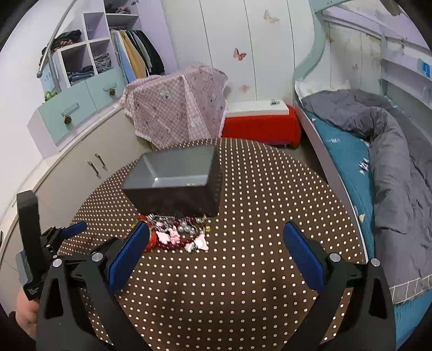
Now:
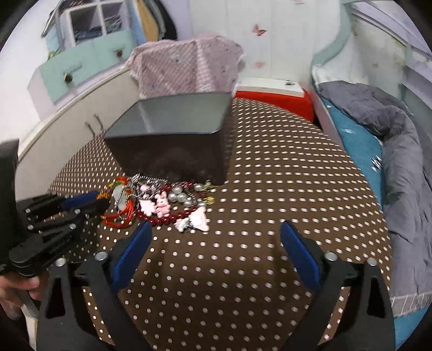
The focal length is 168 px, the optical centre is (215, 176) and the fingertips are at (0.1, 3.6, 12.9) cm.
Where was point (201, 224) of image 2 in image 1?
[203, 246]
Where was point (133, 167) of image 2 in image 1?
[146, 208]
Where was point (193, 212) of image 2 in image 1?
[197, 238]
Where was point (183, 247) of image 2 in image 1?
[192, 262]
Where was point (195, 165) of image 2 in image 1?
[193, 204]
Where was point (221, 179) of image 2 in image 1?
[214, 212]
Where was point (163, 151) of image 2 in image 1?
[168, 194]
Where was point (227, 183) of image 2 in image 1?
[219, 215]
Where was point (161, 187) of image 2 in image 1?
[171, 222]
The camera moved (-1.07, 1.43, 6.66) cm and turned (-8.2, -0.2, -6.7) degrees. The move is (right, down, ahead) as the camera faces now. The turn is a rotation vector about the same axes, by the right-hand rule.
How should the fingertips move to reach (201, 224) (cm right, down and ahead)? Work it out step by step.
Match in image 1: (203, 246)
Lens distortion: small
With the camera's turn undone = (203, 246) rotated by (8.2, 0.2, 6.7) degrees = (198, 218)
Shift in y = 218 - 224 = -6 px, too small to triangulate
Depth by eye: about 14.8 cm
Right of the camera: about -1.2 cm
Down from the camera: about 4.4 cm
From the fingertips = (right, down, depth) - fingertips = (-1.2, 4.4, 14.8) - (0.1, 3.6, 12.9) = (-1.3, 0.8, 1.9) cm
Between the fingers? no
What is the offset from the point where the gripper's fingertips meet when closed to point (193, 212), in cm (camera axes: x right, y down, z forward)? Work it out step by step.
Match in image 1: (197, 238)
Lens distortion: small
With the camera's turn undone = (197, 238) rotated by (8.2, 0.2, 6.7) degrees = (193, 210)
Shift in y = 210 - 212 = -2 px, too small to triangulate
Depth by eye: about 15.4 cm
Right of the camera = (x - centre x) * depth / focal length = (193 - 215) * 15.4 / 168 = -2.0 cm
Down from the camera = (y - centre y) * depth / focal length = (212 - 176) * 15.4 / 168 = 3.3 cm
From the fingertips = (right, down, depth) - fingertips = (-2.0, 3.3, 15.4) - (0.1, 3.6, 12.9) = (-2.1, -0.3, 2.5) cm
Between the fingers? no
